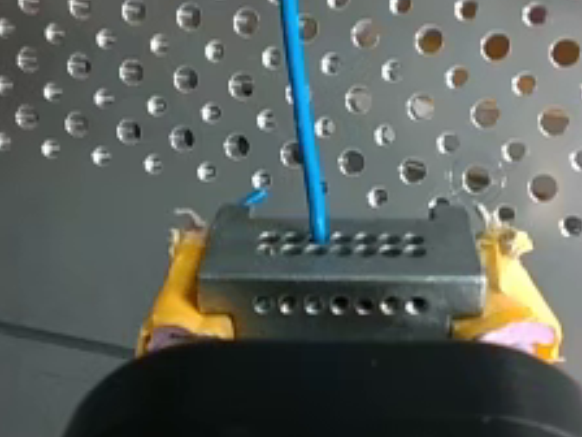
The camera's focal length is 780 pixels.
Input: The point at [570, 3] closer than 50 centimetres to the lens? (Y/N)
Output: Y
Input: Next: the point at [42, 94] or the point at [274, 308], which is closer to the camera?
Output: the point at [274, 308]
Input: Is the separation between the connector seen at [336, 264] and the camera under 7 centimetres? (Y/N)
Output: N
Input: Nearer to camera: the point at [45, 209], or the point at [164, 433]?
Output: the point at [164, 433]
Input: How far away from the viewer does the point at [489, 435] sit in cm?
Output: approx. 7.5 centimetres
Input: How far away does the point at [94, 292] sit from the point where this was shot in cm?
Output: approx. 28.7 centimetres
